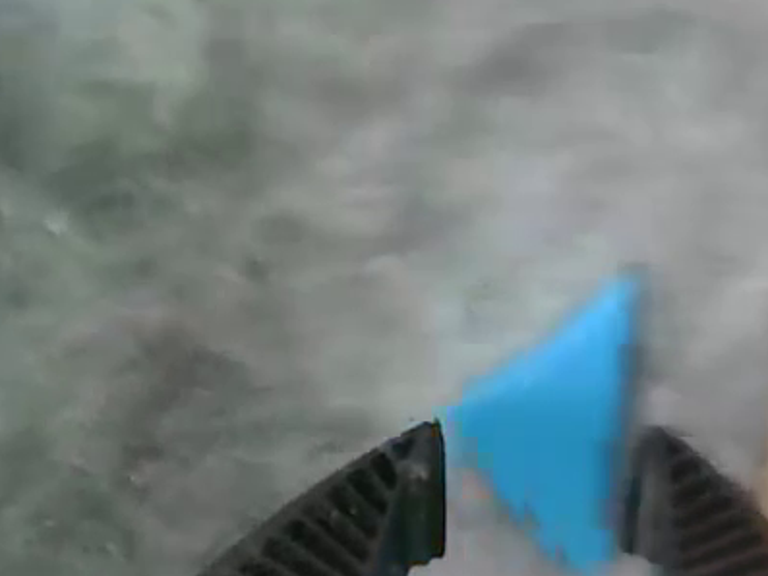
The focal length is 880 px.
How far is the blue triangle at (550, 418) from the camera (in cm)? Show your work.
Real span ≈ 3.0 cm
Edge pixels: (446, 408), (627, 427)
Apparent span = √((627 - 446)² + (427 - 408)²) = 182 px
Depth = focal length × real span / apparent span = 880 × 3.0 / 182 = 14.5 cm
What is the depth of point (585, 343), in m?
0.14
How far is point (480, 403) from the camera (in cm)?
14.5
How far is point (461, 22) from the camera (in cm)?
13.8
